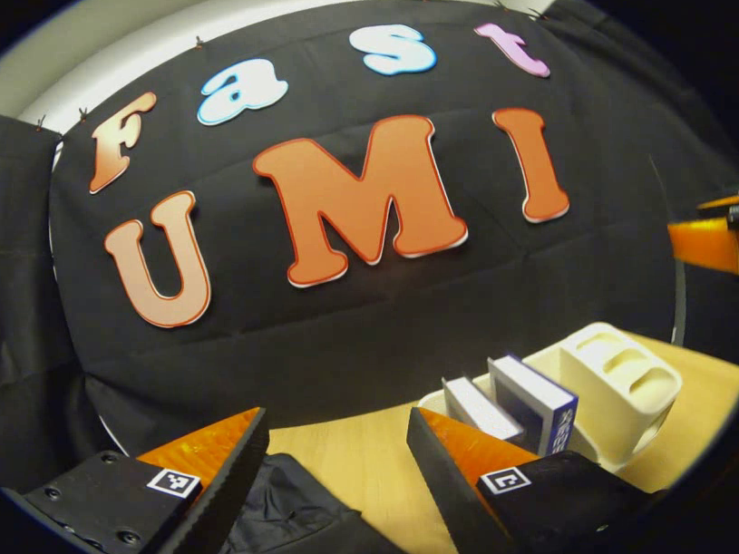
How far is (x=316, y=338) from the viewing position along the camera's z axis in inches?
23.66

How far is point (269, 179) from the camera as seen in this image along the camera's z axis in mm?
523

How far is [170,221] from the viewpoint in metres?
0.529

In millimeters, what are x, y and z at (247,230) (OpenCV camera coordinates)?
(-245, -108, 541)

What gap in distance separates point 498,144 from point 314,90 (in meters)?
0.404

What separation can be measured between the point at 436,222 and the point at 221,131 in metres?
0.509

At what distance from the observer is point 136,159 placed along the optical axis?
494 mm

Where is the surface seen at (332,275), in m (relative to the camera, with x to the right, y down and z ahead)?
(-0.072, -0.004, 0.558)

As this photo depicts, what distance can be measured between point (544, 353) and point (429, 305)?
26.4 cm

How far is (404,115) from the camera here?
50.4 centimetres

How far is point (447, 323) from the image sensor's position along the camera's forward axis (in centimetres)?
61.1

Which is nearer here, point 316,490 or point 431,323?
point 316,490

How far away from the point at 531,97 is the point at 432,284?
0.579 m

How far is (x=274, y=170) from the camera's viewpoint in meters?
0.513

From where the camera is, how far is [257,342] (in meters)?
0.594

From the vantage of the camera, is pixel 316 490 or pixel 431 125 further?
pixel 431 125

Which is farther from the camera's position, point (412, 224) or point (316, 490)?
point (412, 224)

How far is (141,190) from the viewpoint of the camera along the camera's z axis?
510 mm

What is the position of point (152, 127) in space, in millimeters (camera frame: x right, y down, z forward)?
(-525, -441, 483)

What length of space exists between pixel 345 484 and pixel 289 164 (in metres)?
0.715
